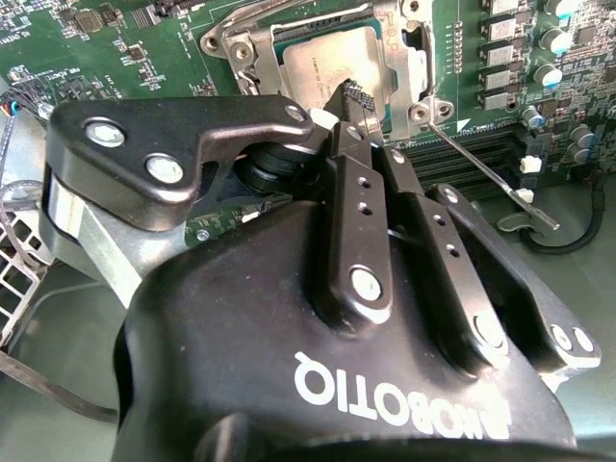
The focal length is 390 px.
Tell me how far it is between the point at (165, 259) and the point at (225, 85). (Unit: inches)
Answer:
about 5.0 inches
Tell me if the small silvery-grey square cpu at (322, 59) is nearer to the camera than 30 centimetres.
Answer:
yes
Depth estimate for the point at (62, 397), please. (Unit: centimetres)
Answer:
about 18.0 centimetres
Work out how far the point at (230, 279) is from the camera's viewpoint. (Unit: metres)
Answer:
about 0.059 metres
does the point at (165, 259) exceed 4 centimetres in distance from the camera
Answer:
yes
